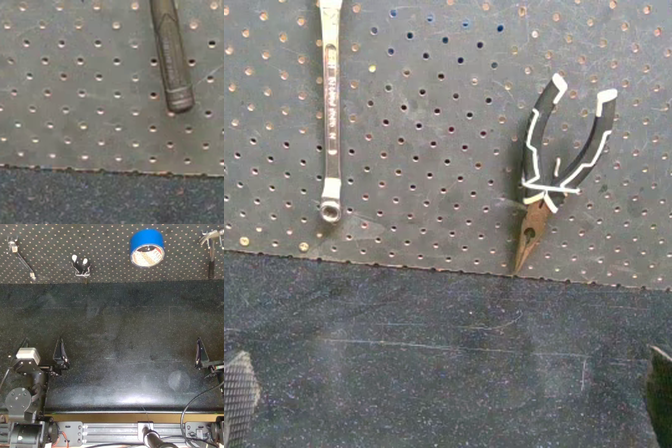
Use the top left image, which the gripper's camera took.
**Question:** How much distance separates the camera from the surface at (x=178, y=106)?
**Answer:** 346 mm.

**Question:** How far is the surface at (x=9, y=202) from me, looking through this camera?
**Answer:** 358 mm.

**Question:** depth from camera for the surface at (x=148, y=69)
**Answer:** 348 mm.

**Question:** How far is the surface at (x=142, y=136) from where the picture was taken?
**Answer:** 370 mm.

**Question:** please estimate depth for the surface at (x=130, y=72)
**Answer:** 350 mm.

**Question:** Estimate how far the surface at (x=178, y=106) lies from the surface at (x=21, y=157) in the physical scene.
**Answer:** 133 mm.

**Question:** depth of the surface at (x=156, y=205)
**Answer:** 349 mm.

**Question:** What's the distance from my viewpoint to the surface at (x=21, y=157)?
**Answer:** 390 mm.

